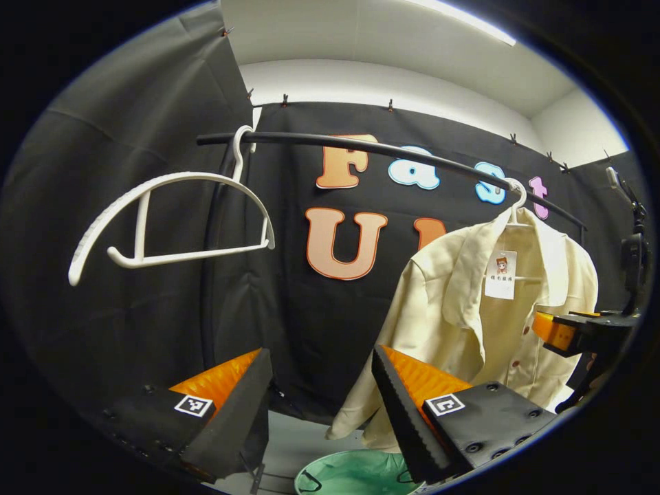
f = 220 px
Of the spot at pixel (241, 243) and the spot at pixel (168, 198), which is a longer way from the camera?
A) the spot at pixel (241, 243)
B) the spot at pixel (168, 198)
A) the spot at pixel (241, 243)
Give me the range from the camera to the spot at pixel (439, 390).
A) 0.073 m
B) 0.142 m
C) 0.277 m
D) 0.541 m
A) 0.073 m
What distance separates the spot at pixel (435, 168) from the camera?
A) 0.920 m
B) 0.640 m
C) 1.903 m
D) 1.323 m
A) 0.920 m
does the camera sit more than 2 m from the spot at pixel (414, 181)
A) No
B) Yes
A) No
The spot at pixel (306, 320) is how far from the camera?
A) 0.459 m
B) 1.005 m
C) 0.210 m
B) 1.005 m
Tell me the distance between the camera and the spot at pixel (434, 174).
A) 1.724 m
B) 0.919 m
B) 0.919 m
